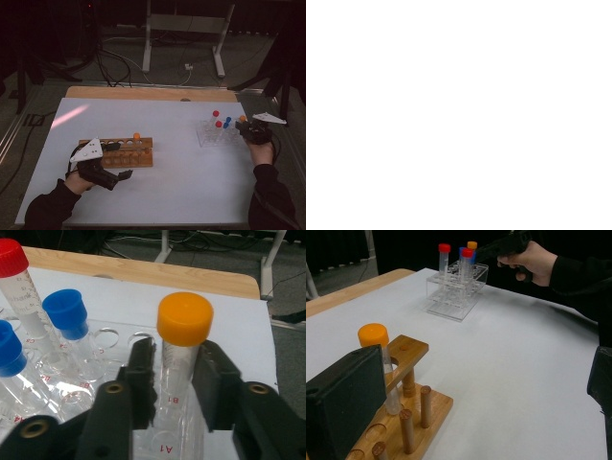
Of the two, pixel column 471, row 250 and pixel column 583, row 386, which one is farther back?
I'd go with pixel column 471, row 250.
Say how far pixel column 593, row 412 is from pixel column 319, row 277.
approx 2438 mm
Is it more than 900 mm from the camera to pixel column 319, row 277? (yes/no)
Yes
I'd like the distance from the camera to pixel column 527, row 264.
Pixel column 527, row 264 sits about 425 mm away.
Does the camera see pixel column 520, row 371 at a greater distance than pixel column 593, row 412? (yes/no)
Yes
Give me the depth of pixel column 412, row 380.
That's 232 mm.
